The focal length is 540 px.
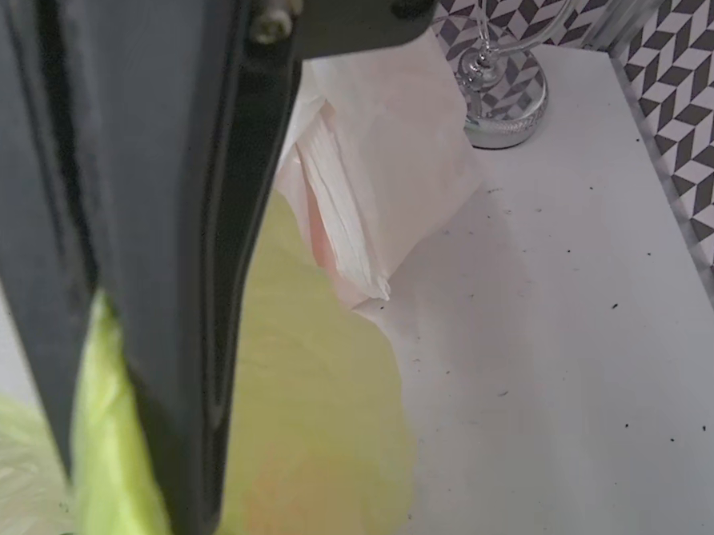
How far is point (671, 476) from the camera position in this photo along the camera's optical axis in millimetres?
451

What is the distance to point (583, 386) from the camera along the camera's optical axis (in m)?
0.468

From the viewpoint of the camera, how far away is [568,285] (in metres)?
0.519

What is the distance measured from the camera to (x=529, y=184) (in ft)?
1.865

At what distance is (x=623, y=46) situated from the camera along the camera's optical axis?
2.335ft

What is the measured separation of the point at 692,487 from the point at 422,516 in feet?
0.699

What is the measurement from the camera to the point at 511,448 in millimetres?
417

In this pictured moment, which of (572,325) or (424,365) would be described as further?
(572,325)

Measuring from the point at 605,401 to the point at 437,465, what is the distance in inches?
6.08

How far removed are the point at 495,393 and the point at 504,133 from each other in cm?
25.2

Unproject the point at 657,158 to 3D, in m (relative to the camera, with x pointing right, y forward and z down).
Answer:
(0.295, 0.650, -0.103)

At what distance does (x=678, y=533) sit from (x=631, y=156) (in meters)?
0.357

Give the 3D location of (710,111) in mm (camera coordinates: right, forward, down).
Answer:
(318, 607, -135)

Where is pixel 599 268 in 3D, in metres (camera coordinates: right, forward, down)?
(0.204, 0.542, 0.003)

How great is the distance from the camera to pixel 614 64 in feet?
2.365

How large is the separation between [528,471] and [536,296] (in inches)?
5.66

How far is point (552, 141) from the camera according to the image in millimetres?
612

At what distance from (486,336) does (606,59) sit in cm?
42.4

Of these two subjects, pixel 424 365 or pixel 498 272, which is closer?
pixel 424 365

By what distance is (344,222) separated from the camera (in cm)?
33.5
